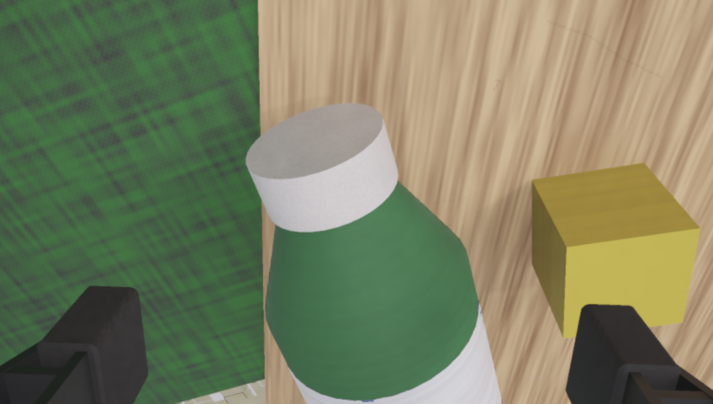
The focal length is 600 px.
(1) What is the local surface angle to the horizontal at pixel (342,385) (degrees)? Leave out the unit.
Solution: 20
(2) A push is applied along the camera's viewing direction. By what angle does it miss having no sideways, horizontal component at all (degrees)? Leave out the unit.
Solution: 33
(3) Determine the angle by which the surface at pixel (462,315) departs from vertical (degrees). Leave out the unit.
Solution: 35
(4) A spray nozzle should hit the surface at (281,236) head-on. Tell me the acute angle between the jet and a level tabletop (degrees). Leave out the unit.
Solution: 24
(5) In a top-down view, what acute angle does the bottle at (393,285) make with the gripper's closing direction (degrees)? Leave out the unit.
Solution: 73
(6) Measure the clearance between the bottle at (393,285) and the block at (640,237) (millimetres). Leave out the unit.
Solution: 19
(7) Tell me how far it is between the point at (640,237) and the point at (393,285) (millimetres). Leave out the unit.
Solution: 59
